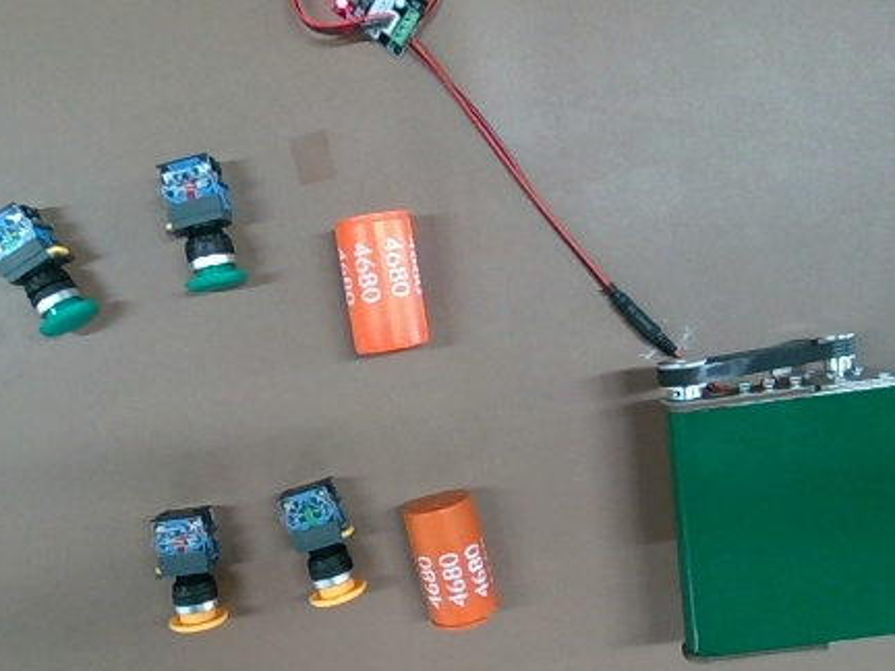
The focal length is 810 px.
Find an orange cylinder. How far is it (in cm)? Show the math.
Position in the image: (376, 243)
Opposite edges: (370, 214), (393, 351)
Size in pixels = √((393 − 370)² + (351 − 214)²) = 139 px
Real size ≈ 8.1 cm
Depth = focal length × real size ÷ size in pixels = 810 × 8.1 ÷ 139 = 47.2 cm
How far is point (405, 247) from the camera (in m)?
0.474
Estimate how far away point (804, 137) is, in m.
0.486
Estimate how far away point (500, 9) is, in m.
0.481
